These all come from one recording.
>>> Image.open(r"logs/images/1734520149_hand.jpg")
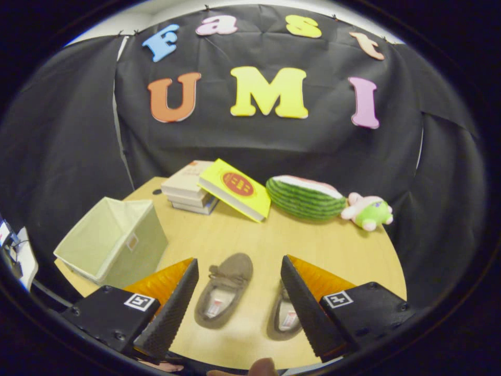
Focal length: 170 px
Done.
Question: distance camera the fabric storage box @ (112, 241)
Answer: approx. 15.0 inches

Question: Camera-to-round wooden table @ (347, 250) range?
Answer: approx. 16.4 inches

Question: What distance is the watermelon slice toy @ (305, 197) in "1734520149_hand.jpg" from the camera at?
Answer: approx. 20.7 inches

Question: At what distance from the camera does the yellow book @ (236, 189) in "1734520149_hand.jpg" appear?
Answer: approx. 22.8 inches

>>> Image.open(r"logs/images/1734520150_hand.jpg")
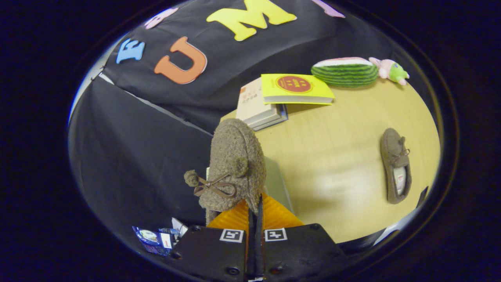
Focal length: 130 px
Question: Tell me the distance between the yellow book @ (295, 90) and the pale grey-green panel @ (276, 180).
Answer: approx. 14.0 inches

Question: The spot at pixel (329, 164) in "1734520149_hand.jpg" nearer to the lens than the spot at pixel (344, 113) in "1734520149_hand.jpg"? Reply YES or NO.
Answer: NO

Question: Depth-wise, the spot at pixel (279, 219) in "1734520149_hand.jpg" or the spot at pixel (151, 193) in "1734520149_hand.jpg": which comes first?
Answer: the spot at pixel (279, 219) in "1734520149_hand.jpg"

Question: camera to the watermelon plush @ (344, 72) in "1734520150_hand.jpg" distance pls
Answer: approx. 11.5 inches

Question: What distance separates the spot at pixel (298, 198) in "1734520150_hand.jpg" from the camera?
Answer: approx. 13.8 inches

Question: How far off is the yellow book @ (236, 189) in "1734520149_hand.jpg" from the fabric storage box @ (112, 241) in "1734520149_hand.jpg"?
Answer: approx. 18.4 inches

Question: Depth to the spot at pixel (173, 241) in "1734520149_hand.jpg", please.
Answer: approx. 18.2 inches

